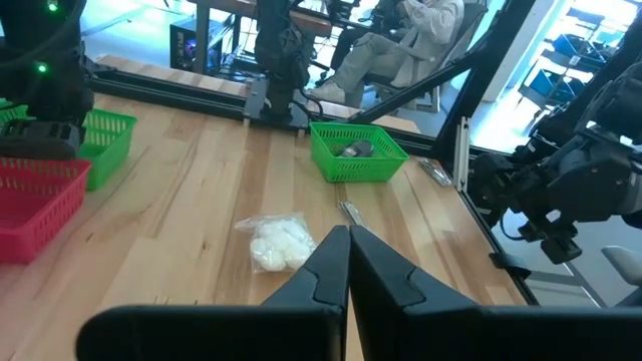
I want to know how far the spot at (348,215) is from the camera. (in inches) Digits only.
18.9
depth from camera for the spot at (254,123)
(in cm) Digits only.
63.4
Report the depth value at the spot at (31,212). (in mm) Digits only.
349
